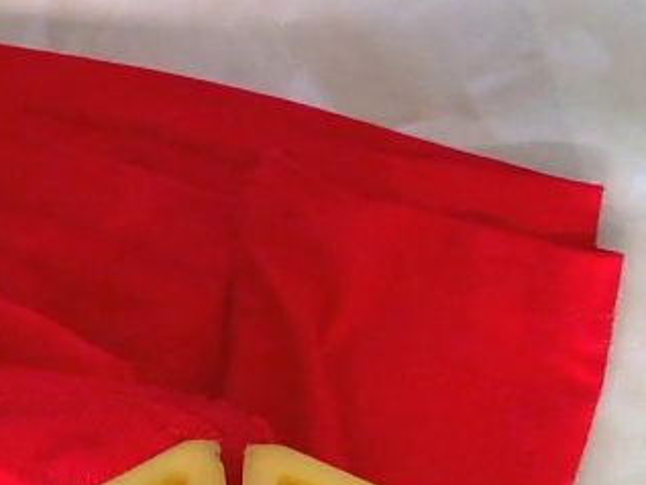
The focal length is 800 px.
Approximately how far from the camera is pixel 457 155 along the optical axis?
0.670 ft

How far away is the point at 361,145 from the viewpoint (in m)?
0.21

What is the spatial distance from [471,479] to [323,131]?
0.09 m

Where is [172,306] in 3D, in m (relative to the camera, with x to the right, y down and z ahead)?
(-0.040, 0.017, 0.209)

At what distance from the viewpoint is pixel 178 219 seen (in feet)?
0.69

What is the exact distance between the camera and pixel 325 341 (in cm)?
19.9

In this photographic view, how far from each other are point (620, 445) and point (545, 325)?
0.106ft

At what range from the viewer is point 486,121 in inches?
8.08

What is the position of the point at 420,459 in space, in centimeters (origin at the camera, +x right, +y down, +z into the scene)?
(2.2, 5.1, 19.6)

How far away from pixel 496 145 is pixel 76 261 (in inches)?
4.50

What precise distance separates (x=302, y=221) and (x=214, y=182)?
0.03m

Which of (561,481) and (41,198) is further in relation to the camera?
(41,198)

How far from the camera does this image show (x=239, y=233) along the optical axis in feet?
0.68

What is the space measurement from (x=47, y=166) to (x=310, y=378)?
0.10 meters

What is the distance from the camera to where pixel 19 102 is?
8.85 inches

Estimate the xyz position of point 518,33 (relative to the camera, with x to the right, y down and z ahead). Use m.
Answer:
(0.049, -0.052, 0.204)

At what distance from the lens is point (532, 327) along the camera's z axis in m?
0.20

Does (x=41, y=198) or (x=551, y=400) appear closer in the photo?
(x=551, y=400)

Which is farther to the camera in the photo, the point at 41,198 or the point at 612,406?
the point at 41,198

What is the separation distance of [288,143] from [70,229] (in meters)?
0.07

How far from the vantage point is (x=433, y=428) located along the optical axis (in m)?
0.20
